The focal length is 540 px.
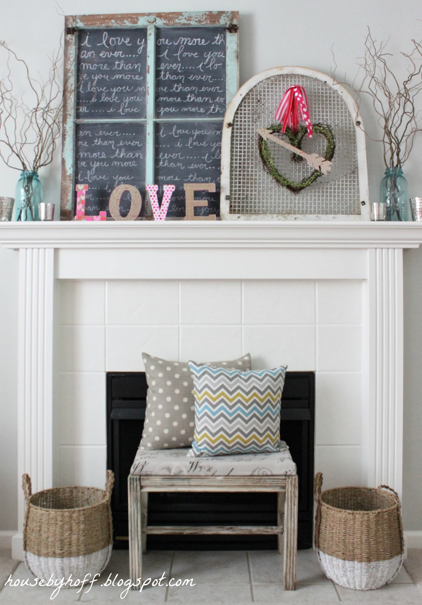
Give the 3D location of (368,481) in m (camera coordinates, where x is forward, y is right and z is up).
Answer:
(2.19, 0.64, -0.73)

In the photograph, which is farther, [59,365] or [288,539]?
[59,365]

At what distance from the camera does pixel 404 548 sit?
201 centimetres

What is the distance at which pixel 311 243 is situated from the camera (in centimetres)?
214

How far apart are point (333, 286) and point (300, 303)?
153 mm

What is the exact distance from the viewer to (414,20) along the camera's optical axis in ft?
7.39

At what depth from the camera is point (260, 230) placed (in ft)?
6.90

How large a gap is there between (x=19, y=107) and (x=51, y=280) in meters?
0.76

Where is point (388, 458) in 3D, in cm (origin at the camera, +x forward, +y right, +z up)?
(218, 72, -63)

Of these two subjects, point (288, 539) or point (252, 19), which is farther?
point (252, 19)

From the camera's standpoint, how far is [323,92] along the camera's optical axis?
223 centimetres

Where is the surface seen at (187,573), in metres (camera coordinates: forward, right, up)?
(2.04, -0.09, -1.02)

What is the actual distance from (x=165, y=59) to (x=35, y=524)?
1887mm

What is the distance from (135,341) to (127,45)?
124 centimetres

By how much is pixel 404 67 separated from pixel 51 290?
5.65 ft

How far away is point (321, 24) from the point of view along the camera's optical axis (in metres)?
2.26

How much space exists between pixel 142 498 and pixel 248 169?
140cm

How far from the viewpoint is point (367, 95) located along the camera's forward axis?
2.26 metres

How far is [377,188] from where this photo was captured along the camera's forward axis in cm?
227

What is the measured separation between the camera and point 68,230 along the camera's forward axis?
2113 mm
